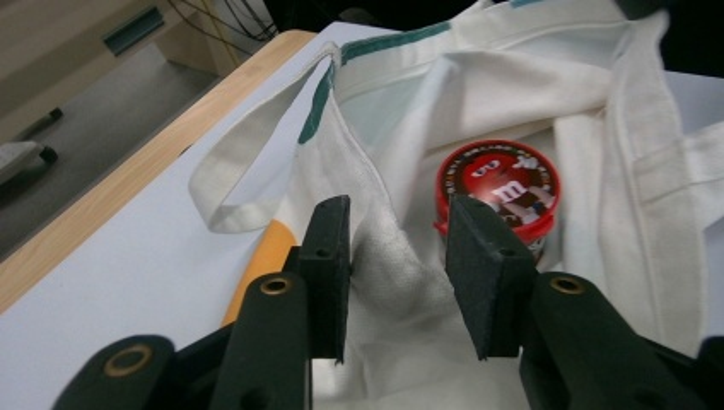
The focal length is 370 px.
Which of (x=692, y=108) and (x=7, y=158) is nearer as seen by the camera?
(x=692, y=108)

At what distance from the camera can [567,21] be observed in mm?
234

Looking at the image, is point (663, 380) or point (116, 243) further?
point (116, 243)

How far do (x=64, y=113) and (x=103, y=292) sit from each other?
6.356ft

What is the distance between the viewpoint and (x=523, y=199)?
18.6cm

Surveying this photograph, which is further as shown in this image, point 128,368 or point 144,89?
point 144,89

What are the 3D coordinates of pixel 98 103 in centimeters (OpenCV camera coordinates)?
(-124.5, -47.9, 173.0)

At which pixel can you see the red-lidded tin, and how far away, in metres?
[499,192], 0.191 metres

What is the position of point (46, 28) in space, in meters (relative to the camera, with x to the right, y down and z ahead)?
(-0.897, -0.503, 1.047)

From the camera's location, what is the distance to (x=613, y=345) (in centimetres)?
5.4

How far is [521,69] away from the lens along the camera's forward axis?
24.4cm

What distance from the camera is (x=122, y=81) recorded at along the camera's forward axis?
1.810 metres

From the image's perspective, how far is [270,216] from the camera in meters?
0.302

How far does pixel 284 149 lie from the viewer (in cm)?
35.8

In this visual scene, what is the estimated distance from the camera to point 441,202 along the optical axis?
199 millimetres

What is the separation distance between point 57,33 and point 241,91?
1.009 metres

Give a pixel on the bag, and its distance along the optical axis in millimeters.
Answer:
[531, 103], 253 millimeters

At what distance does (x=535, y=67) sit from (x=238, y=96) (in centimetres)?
35.5

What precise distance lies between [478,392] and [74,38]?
1432 mm
